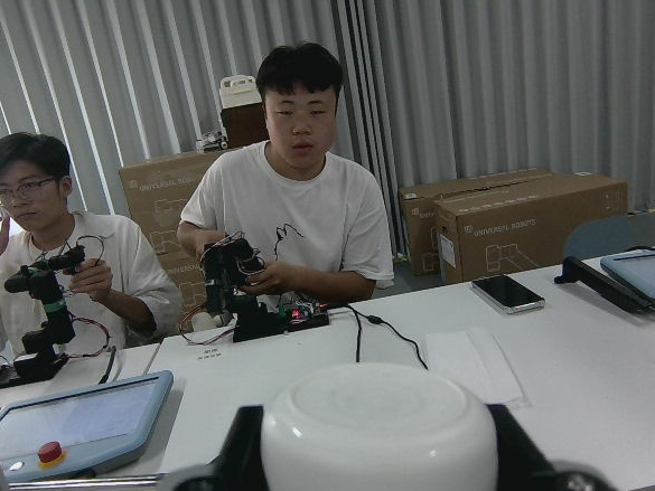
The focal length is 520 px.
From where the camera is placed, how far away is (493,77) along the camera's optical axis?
3267 mm

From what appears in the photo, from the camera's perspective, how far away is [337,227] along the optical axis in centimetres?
140.8

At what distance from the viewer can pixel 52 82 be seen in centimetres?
300.8

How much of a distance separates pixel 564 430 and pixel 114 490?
0.579 m

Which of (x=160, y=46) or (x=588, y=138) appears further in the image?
(x=588, y=138)

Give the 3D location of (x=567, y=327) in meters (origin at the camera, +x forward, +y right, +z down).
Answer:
(0.895, 0.413, 0.141)

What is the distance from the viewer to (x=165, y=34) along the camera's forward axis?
2986 mm

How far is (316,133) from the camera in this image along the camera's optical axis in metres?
1.238

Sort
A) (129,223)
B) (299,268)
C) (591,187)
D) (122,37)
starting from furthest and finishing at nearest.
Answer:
(122,37), (591,187), (129,223), (299,268)

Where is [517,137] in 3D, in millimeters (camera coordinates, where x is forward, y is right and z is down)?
(3384, 1242, -709)

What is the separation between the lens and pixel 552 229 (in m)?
2.699

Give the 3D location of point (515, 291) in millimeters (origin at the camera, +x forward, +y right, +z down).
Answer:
(1039, 376, 92)

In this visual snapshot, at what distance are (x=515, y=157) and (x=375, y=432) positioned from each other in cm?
357.8

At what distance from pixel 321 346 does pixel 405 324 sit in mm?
168

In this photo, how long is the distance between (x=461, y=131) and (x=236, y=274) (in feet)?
8.478

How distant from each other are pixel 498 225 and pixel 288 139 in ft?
5.658

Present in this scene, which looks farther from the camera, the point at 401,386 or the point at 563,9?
the point at 563,9

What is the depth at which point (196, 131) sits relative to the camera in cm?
313.5

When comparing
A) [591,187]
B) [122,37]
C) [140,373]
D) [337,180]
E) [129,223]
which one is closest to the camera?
[140,373]

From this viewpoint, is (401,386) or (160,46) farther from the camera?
(160,46)

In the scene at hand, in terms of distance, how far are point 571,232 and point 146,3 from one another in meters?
2.648

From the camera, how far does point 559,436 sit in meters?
0.648

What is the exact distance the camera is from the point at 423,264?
321.6cm
